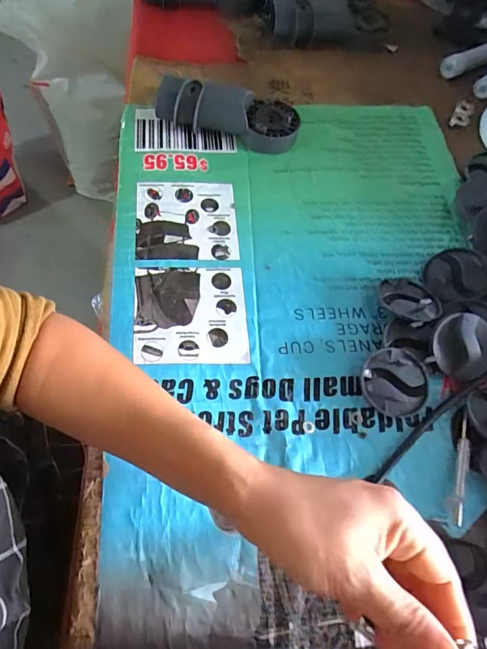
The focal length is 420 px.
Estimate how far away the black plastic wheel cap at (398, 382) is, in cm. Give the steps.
Endpoints: (394, 347), (394, 417)
Real span ~ 6.0 cm
Apparent span = 417 - 347 = 70 px
Distance from the camera = focal length * real span / apparent span = 420 * 6.0 / 70 = 36.0 cm
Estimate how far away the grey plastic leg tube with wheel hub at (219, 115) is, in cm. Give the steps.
Endpoints: (158, 88), (297, 136)
Real span ~ 16.7 cm
Apparent span = sqrt((297 - 158)**2 + (136 - 88)**2) = 147 px
Distance from the camera = focal length * real span / apparent span = 420 * 16.7 / 147 = 47.7 cm
